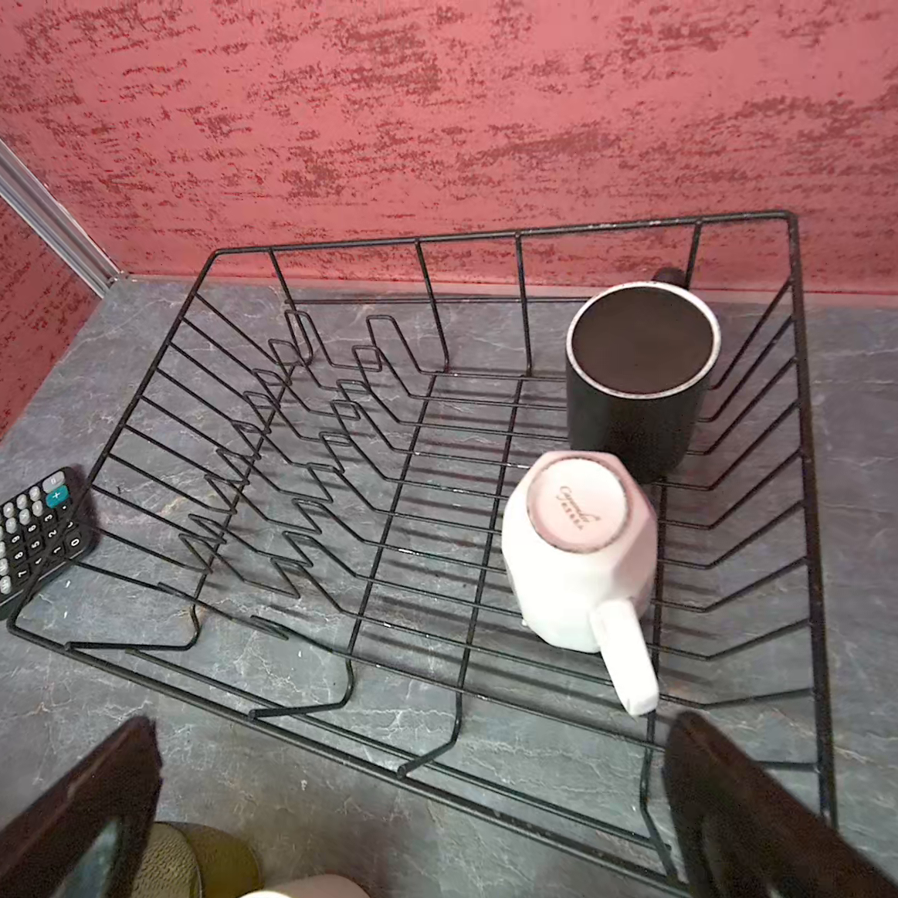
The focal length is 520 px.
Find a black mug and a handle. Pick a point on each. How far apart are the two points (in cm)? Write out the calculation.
Black mug: pixel (641, 333), depth ~ 30.0 cm
Handle: pixel (615, 619), depth ~ 24.7 cm
Offset across the image ~ 14.3 cm
Depth offset = 30.0 - 24.7 = 5.3 cm
Straight-line distance = sqrt(offset across the image**2 + depth offset**2) = sqrt(14.3**2 + 5.3**2) = 15.3 cm
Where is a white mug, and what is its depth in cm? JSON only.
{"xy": [579, 529], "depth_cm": 23.9}
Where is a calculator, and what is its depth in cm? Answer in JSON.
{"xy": [13, 548], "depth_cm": 51.2}
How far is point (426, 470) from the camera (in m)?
0.439
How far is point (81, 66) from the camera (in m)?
0.492
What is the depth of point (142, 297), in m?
0.703
